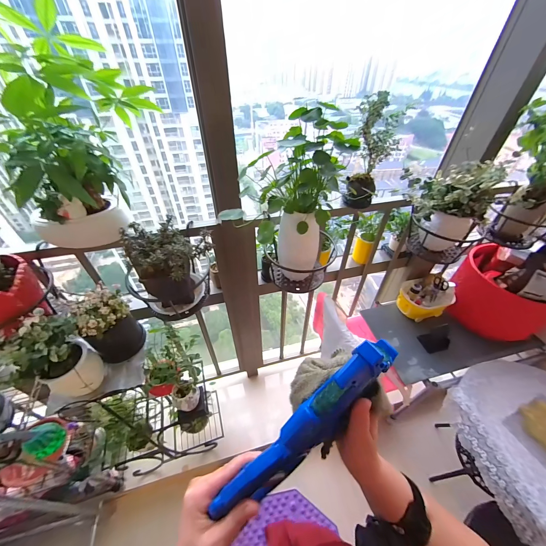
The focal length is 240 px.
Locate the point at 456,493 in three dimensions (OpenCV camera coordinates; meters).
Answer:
(0.848, 1.017, 1.106)

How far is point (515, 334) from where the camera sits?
1.078 meters

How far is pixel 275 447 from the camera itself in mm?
269

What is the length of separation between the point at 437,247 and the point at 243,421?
5.089ft

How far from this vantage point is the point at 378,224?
3.232ft

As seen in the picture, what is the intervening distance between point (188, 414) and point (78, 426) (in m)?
0.600

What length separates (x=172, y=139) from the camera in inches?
23.99

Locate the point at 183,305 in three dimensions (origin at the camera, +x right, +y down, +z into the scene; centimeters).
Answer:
(-25.5, 9.4, 68.7)

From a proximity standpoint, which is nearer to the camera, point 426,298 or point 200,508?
point 200,508

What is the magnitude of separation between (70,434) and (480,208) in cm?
176.6

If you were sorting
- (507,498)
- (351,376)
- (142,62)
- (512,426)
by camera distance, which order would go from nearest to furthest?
(351,376), (142,62), (507,498), (512,426)

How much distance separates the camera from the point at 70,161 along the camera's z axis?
46.1 cm

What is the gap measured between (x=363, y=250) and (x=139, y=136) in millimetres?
914

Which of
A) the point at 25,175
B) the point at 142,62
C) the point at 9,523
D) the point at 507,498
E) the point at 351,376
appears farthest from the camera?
the point at 9,523

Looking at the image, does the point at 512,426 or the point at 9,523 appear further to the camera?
the point at 9,523

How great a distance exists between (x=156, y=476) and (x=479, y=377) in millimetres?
1492

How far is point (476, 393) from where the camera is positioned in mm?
923

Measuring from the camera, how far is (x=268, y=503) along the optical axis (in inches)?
44.49

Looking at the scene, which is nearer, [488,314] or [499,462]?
[499,462]

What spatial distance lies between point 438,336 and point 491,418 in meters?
0.331

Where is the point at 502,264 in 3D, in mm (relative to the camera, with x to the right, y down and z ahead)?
(1053, -40, 1098)

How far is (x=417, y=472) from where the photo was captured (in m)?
1.216

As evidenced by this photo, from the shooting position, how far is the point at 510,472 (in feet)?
2.453
